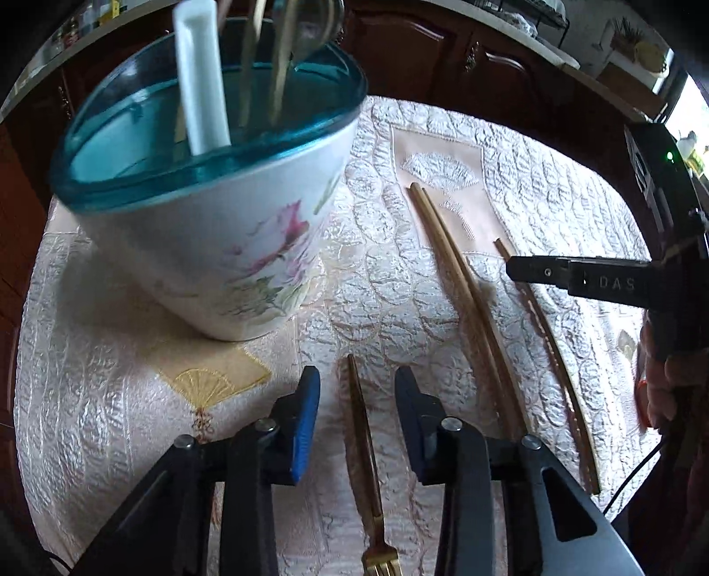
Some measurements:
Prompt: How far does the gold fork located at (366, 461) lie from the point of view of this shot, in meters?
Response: ~0.120 m

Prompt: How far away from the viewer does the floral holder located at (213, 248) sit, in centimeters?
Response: ~6.5 cm

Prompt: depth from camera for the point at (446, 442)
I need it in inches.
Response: ~2.8 in

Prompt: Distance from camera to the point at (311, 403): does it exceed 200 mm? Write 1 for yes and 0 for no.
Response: 0

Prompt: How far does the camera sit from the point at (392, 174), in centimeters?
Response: ~22.2 cm

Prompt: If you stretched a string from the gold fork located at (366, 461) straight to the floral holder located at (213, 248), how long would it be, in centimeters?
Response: ~11.7 cm

